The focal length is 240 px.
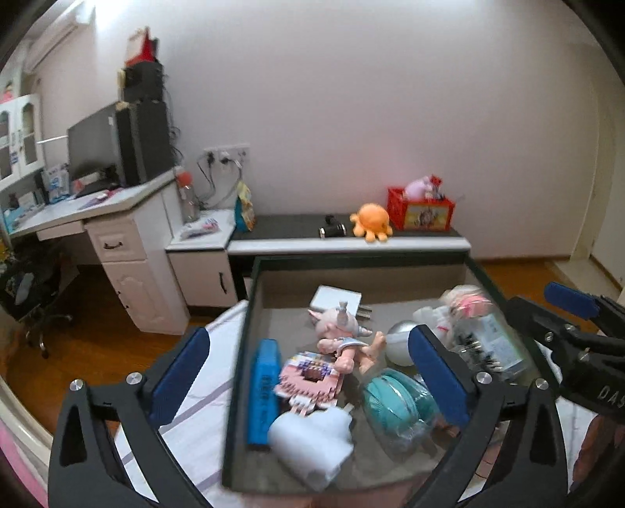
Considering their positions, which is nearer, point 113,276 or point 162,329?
point 113,276

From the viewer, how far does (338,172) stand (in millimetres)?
1167

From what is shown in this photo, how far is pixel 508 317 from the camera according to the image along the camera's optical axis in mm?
184

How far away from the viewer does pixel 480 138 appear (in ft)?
3.385

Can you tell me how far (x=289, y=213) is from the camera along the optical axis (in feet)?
4.190

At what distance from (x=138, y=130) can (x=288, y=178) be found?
2.518ft

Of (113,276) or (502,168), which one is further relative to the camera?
(502,168)

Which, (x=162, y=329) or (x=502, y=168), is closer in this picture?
(x=162, y=329)

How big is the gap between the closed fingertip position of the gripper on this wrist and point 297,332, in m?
0.120

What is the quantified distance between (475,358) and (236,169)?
120.1cm

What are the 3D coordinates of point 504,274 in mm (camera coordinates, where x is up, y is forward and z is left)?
(-133, 1423, -1566)

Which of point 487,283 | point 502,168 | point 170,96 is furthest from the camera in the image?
point 502,168

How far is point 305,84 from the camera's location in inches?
36.27

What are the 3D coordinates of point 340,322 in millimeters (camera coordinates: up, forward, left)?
(-55, 197, -29)

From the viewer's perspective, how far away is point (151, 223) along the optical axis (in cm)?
82.4

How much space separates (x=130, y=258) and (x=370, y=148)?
121.3cm

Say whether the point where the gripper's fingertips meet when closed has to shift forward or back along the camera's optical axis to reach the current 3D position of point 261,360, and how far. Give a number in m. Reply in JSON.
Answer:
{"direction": "forward", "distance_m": 0.062}

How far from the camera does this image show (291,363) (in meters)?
0.184

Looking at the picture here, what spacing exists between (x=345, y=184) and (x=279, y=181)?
0.343 metres

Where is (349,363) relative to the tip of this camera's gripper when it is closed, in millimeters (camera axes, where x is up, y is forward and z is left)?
(-45, 37, -33)

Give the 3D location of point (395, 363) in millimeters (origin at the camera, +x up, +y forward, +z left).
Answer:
(-94, 188, -79)

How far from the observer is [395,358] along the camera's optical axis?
0.183m

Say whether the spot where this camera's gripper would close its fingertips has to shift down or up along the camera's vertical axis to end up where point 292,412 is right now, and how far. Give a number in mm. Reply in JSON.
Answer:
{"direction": "down", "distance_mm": 74}

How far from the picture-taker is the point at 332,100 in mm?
967

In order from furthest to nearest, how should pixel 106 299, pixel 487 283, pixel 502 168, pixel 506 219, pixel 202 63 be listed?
pixel 506 219
pixel 106 299
pixel 502 168
pixel 202 63
pixel 487 283

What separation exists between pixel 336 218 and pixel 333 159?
0.301 meters

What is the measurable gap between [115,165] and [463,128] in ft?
6.300
